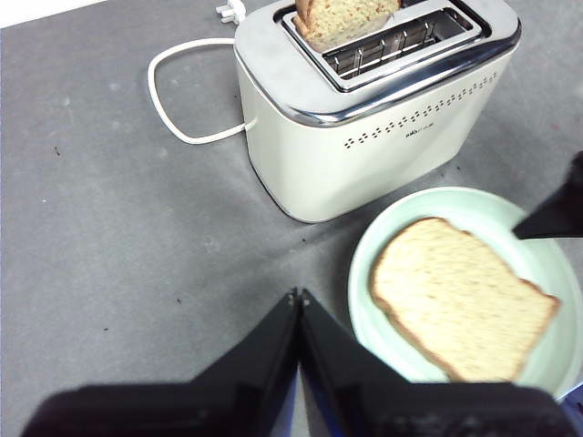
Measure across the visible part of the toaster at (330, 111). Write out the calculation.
Real span ≈ 24.3 cm
Edge pixels: (243, 111), (480, 111)
Span in the image = 480 − 243 = 237 px
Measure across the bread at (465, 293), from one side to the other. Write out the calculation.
Real span ≈ 11.3 cm
Edge pixels: (421, 351), (495, 254)
Span in the image = √((495 − 421)² + (351 − 254)²) = 122 px
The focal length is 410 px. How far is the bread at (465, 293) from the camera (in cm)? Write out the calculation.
Depth = focal length × real span / span in the image = 410 × 11.3 / 122 = 38.0 cm
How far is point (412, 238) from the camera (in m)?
0.388
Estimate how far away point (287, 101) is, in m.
0.326
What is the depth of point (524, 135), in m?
0.547
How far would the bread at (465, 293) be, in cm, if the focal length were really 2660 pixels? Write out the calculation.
Depth = focal length × real span / span in the image = 2660 × 11.3 / 122 = 246.4 cm
